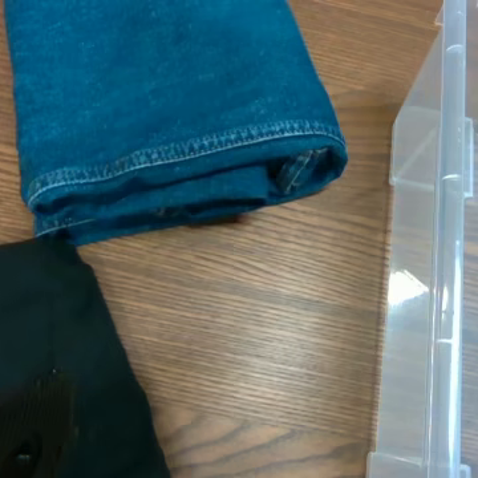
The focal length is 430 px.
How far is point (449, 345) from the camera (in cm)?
18.5
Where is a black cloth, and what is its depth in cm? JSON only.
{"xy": [17, 324], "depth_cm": 25.7}
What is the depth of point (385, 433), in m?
0.281
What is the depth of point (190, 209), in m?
0.294
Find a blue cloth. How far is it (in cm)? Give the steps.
Pixel: (177, 130)
Edge pixels: (18, 124), (327, 96)
Apparent size = √((327 - 18)² + (124 - 96)²) = 310 px
Physical size ≈ 20.2 cm
Depth = focal length × physical size / apparent size = 430 × 20.2 / 310 = 28.0 cm
